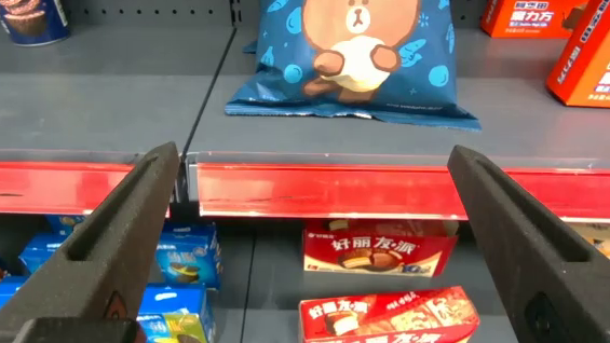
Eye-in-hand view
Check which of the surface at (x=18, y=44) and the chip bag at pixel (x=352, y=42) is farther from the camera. The surface at (x=18, y=44)
